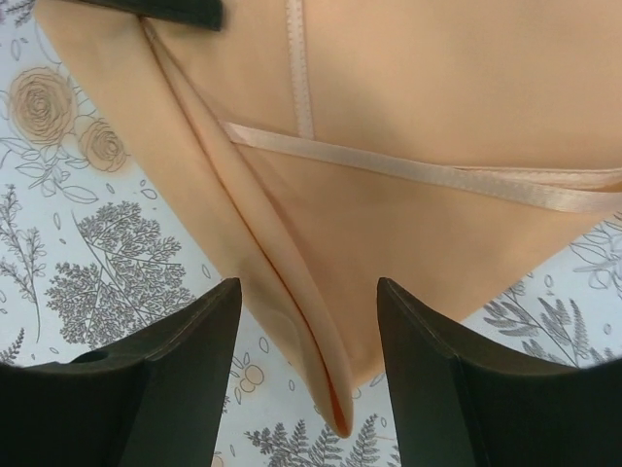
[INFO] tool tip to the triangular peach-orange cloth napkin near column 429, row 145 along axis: 6 centimetres
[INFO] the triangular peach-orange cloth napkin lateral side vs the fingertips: right
